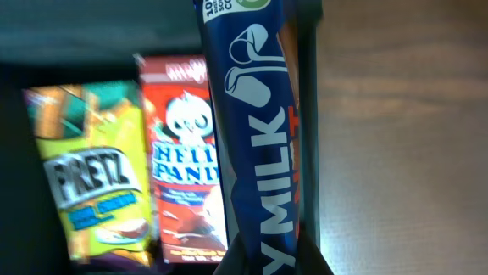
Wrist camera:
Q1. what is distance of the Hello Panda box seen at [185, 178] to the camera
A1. Looks like 17.6 cm.

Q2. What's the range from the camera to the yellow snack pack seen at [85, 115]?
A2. I'd say 18.3 cm.

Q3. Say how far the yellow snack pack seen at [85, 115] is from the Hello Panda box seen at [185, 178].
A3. Estimated: 8.1 cm.

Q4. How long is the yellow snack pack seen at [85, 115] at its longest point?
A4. I'd put the yellow snack pack seen at [85, 115] at 13.1 cm.

